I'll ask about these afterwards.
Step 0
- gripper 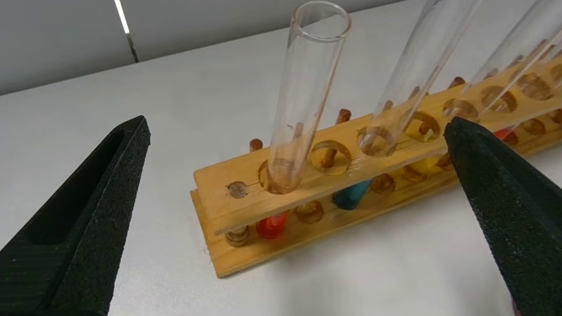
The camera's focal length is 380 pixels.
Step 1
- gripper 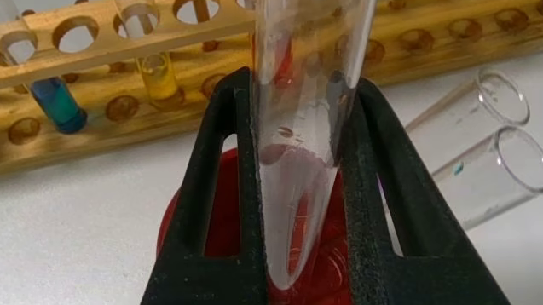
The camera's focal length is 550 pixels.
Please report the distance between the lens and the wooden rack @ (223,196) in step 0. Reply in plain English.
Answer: The camera is separated from the wooden rack @ (223,196) in step 0 by 19.4 cm.
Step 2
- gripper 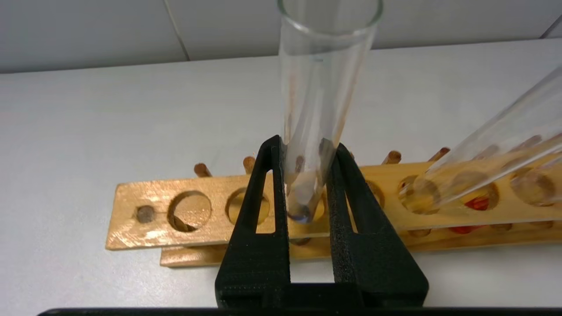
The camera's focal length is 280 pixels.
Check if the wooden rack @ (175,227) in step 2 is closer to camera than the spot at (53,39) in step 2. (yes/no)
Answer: Yes
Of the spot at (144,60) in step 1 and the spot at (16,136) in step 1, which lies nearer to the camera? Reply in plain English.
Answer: Depth-wise, of the spot at (144,60) in step 1 and the spot at (16,136) in step 1, the nearer is the spot at (144,60) in step 1.
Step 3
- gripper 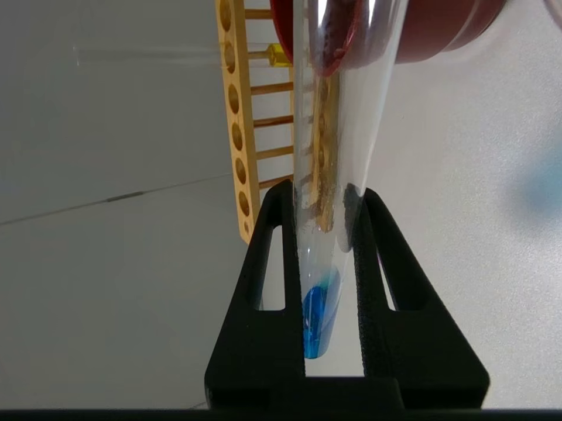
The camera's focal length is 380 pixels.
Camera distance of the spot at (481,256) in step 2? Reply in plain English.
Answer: The distance between the lens and the spot at (481,256) in step 2 is 21.3 cm.
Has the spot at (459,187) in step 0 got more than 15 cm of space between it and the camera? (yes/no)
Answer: Yes
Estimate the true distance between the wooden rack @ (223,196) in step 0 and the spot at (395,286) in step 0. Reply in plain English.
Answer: Between the wooden rack @ (223,196) in step 0 and the spot at (395,286) in step 0, the distance is 14.4 cm.
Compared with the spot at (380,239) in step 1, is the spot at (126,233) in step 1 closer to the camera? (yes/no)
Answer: No
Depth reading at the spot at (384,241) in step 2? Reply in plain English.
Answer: The distance from the camera to the spot at (384,241) in step 2 is 7.7 cm.
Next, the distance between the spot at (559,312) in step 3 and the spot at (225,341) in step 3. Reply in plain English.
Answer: The straight-line distance between the spot at (559,312) in step 3 and the spot at (225,341) in step 3 is 19.6 cm.
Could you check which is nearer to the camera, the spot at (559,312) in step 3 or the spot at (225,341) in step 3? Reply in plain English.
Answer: Comparing how far the spot at (559,312) in step 3 and the spot at (225,341) in step 3 are from the camera, the nearer is the spot at (225,341) in step 3.
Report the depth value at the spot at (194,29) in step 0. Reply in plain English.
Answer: Measured from the camera, the spot at (194,29) in step 0 is 37.3 cm away.
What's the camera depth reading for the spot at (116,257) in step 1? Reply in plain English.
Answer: By my estimate, the spot at (116,257) in step 1 is 30.0 cm from the camera.
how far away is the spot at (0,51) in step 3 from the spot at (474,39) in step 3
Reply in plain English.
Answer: The segment joining the spot at (474,39) in step 3 and the spot at (0,51) in step 3 has a length of 45.2 cm.
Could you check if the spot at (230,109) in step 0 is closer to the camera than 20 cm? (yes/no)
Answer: No
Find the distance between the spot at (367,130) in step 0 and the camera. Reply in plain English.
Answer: The spot at (367,130) in step 0 has a depth from the camera of 21.4 cm.
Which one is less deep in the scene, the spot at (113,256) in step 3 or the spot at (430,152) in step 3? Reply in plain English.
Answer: Of the spot at (430,152) in step 3 and the spot at (113,256) in step 3, the one nearer the lens is the spot at (430,152) in step 3.
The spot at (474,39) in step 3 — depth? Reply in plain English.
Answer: In camera coordinates, the spot at (474,39) in step 3 has a depth of 20.0 cm.
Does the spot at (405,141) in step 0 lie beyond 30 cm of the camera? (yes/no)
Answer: No
